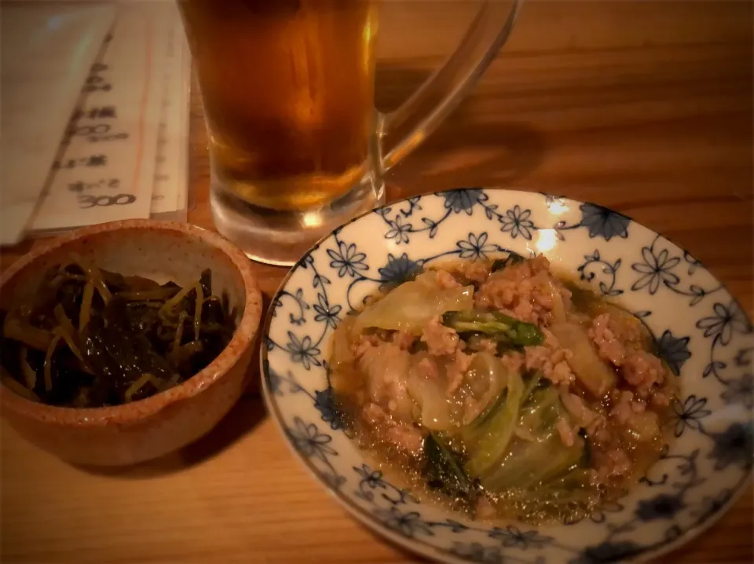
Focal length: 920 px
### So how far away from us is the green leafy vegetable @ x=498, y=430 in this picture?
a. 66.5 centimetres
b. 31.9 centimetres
b.

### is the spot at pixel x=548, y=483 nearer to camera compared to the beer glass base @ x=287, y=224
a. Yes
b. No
a.

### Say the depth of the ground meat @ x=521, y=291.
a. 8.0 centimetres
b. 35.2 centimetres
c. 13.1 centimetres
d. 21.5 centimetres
b.

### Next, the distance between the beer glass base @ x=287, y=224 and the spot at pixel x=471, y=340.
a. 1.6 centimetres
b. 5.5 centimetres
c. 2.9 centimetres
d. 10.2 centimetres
d.

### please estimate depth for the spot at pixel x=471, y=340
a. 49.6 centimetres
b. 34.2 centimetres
b.

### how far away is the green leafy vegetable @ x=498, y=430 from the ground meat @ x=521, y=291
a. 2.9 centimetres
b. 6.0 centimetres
b.

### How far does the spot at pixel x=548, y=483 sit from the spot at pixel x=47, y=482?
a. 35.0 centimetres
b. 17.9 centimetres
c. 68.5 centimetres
b.

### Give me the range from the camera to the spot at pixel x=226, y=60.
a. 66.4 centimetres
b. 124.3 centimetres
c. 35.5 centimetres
c.

